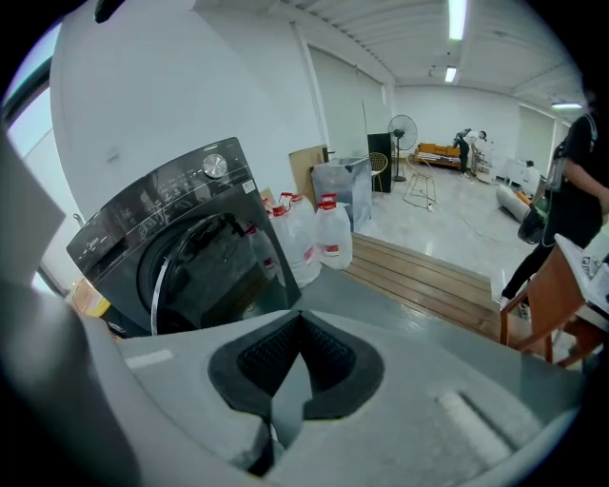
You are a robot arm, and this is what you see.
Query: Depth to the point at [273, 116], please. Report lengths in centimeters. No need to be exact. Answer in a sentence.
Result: The distance between the lens and the point at [273, 116] is 104 centimeters.
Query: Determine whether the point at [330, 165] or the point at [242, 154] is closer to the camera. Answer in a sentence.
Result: For the point at [330, 165] versus the point at [242, 154], closer to the camera is the point at [242, 154].
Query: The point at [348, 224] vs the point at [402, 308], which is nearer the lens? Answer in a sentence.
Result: Comparing the point at [348, 224] with the point at [402, 308], the nearer to the camera is the point at [402, 308].
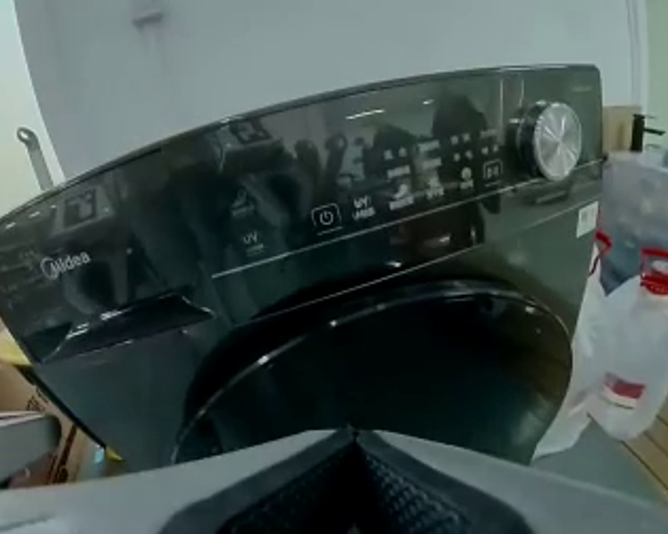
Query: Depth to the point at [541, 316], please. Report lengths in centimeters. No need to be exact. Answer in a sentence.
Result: The distance between the lens and the point at [541, 316] is 27 centimeters.
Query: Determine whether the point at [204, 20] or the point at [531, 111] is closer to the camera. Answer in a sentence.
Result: For the point at [204, 20] versus the point at [531, 111], closer to the camera is the point at [531, 111].
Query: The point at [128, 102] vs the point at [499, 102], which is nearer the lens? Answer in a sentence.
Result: Comparing the point at [128, 102] with the point at [499, 102], the nearer to the camera is the point at [499, 102].
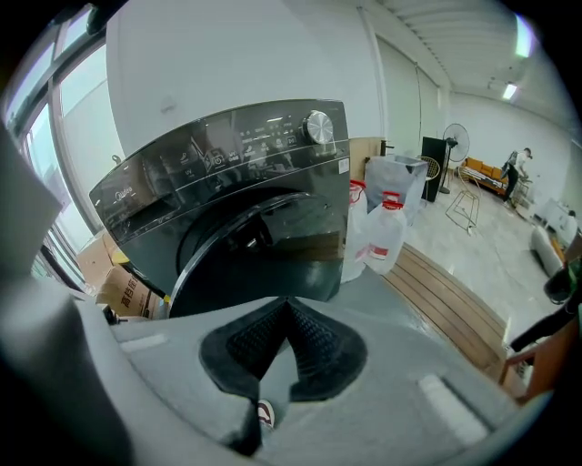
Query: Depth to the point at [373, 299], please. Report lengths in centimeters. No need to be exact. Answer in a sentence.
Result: The distance between the lens and the point at [373, 299] is 62 centimeters.
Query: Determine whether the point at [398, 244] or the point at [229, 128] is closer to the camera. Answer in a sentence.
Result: For the point at [398, 244] versus the point at [229, 128], closer to the camera is the point at [229, 128].
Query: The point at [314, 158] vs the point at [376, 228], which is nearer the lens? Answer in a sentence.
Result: Comparing the point at [314, 158] with the point at [376, 228], the nearer to the camera is the point at [314, 158].
